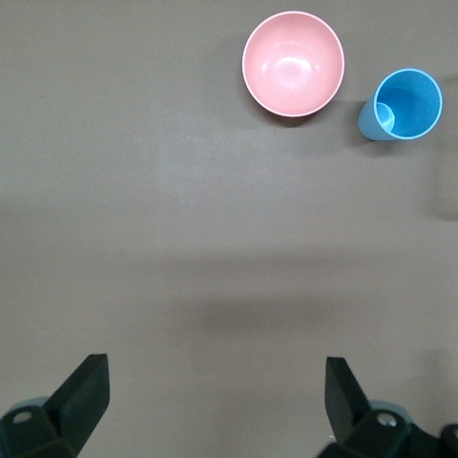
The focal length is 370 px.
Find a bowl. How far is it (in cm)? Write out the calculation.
Location: (294, 54)
Endpoints: (242, 64), (343, 64)
Apparent size = 343 - 242 = 101 px
Real size ~ 13.3 cm
Depth = focal length * real size / apparent size = 370 * 13.3 / 101 = 48.7 cm
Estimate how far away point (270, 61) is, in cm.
51.3
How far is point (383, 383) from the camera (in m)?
0.582
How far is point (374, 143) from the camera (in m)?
0.545
